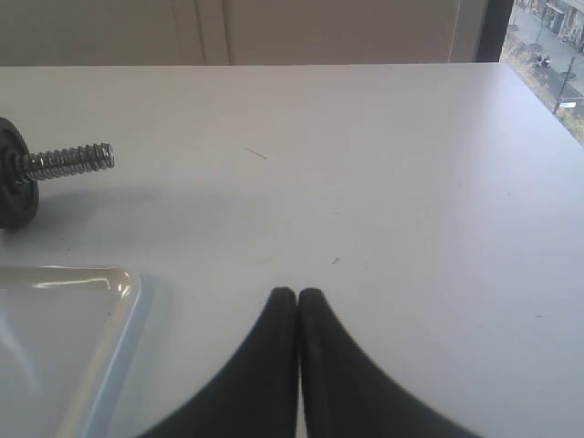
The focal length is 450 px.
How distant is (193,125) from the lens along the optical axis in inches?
18.30

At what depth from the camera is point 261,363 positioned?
0.266 feet

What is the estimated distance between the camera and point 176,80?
0.56 m

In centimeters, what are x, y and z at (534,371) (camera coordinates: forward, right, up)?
(23.5, 12.6, -8.9)

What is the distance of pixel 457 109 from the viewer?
491 mm

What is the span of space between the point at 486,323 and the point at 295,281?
11.4 centimetres

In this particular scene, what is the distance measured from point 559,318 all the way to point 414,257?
0.09m

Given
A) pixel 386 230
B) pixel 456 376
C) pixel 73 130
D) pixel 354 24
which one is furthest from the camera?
pixel 354 24

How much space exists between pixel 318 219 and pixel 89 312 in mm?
163

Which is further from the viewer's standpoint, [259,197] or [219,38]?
[219,38]

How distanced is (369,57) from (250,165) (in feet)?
1.28

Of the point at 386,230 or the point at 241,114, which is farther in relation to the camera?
the point at 241,114

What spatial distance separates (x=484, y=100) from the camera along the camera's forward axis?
1.673ft

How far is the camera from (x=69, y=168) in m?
0.34

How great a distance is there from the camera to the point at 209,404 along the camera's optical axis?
70mm

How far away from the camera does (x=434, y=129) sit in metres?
0.46

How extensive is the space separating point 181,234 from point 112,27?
475 mm

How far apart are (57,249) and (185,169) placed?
0.12 m

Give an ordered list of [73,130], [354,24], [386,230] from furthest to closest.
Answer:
[354,24]
[73,130]
[386,230]

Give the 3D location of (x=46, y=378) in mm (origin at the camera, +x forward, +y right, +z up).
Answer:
(237, -128, -93)

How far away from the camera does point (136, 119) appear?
480 mm

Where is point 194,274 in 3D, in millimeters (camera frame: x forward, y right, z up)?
(291, -62, -48)
